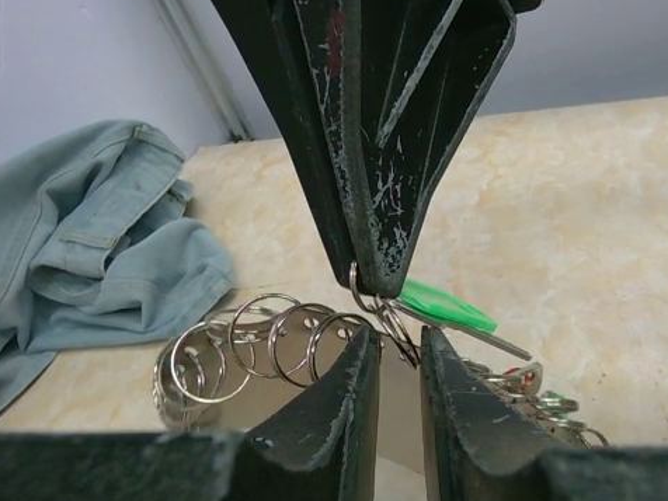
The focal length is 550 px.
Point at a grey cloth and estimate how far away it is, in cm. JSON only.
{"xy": [70, 249], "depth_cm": 49.2}
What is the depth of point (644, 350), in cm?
33.1
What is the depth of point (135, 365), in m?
0.46
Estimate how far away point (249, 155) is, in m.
0.72
